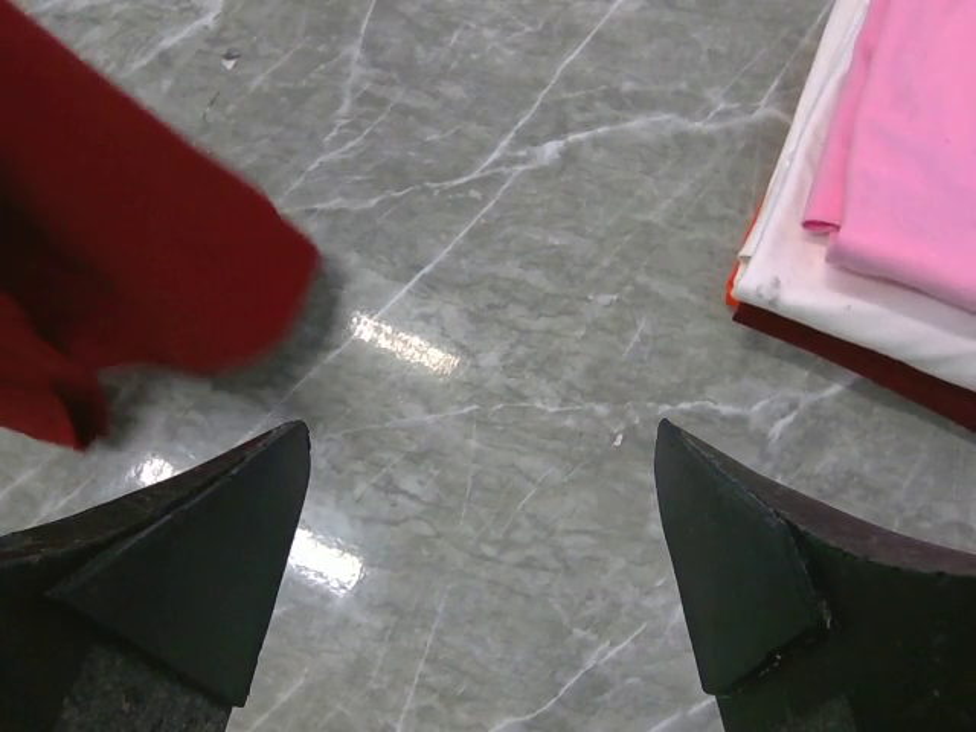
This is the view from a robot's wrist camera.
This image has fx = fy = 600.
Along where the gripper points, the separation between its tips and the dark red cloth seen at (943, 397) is 106 mm.
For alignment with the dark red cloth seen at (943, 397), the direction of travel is right.
